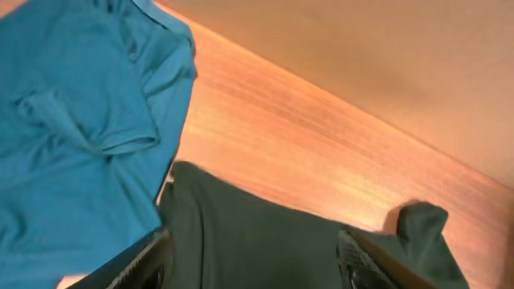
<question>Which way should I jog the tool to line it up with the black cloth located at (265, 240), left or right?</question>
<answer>right</answer>
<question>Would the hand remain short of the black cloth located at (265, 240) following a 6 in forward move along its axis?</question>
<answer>yes</answer>
